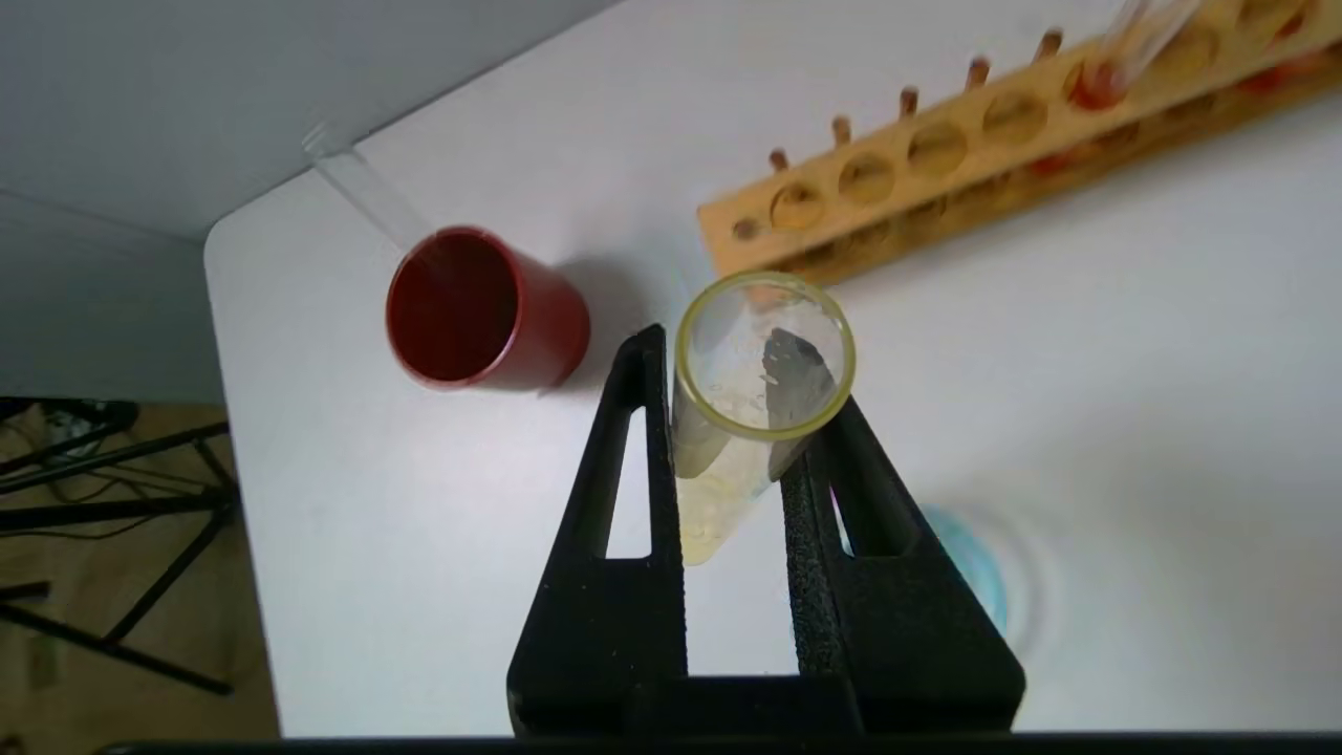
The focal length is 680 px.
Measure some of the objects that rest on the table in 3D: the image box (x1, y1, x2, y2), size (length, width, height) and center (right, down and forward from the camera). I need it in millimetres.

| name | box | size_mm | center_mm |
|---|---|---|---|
| red cup | [386, 226, 590, 390] | [82, 80, 93] | [-94, -33, 379] |

